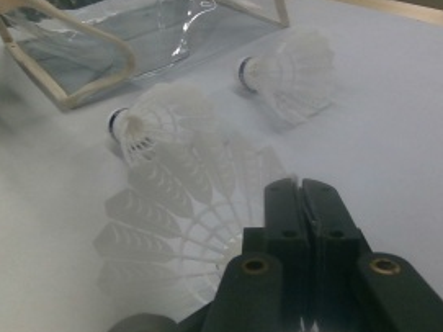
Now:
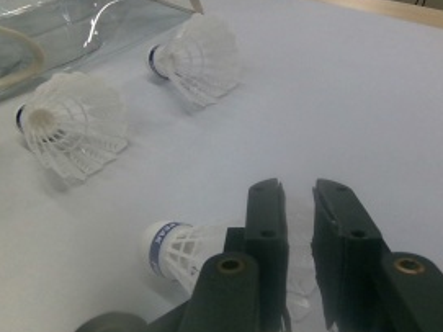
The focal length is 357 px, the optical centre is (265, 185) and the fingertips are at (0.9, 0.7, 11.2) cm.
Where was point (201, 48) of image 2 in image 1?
[295, 63]
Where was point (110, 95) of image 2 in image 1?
[203, 108]
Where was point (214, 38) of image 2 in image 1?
[310, 54]
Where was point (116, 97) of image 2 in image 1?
[209, 110]
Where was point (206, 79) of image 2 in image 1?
[296, 95]
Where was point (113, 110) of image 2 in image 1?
[204, 122]
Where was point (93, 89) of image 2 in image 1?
[187, 100]
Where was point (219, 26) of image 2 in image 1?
[317, 42]
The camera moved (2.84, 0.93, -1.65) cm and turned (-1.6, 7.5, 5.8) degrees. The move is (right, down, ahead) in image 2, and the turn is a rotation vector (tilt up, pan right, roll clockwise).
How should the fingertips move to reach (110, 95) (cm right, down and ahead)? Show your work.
Same point in image 1: (203, 108)
Lens distortion: small
With the camera's turn undone = (203, 108) rotated by (1.6, -7.5, -5.8) degrees = (145, 104)
Parallax in x = 145 − 110 = 35 px
Pixels from centre = 145 − 265 = -120 px
Depth = (focal length × move right − pixels from centre × move ahead) / parallax = (357 × 2.84 − (-120) × (-1.65)) / 35 = (1013.88 − 198) / 35 = 815.88 / 35 = 23.3 cm
Right of the camera = (x − centre x) × depth / focal length = (110 − 265) × 23.3 / 357 = -10.1 cm
Down from the camera = (y − centre y) × depth / focal length = (95 − 185) × 23.3 / 357 = -5.9 cm
From the fingertips = (right, down, depth) − fingertips = (-10.1, -5.9, 23.3) − (0.9, 0.7, 11.2) = (-11.0, -6.6, 12.1) cm
If I closed now, would that point be between the fingertips? no
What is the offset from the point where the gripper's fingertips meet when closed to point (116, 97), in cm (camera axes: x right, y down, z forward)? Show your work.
Same point in image 1: (209, 110)
Lens distortion: small
With the camera's turn undone = (209, 110) rotated by (1.6, -7.5, -5.8) degrees = (151, 106)
Parallax in x = 151 − 116 = 35 px
Pixels from centre = 151 − 265 = -114 px
Depth = (focal length × move right − pixels from centre × move ahead) / parallax = (357 × 2.84 − (-114) × (-1.65)) / 35 = (1013.88 − 188.1) / 35 = 825.78 / 35 = 23.6 cm
Right of the camera = (x − centre x) × depth / focal length = (116 − 265) × 23.6 / 357 = -9.8 cm
Down from the camera = (y − centre y) × depth / focal length = (97 − 185) × 23.6 / 357 = -5.8 cm
From the fingertips = (right, down, depth) − fingertips = (-9.8, -5.8, 23.6) − (0.9, 0.7, 11.2) = (-10.7, -6.5, 12.4) cm
If I closed now, would that point be between the fingertips? no
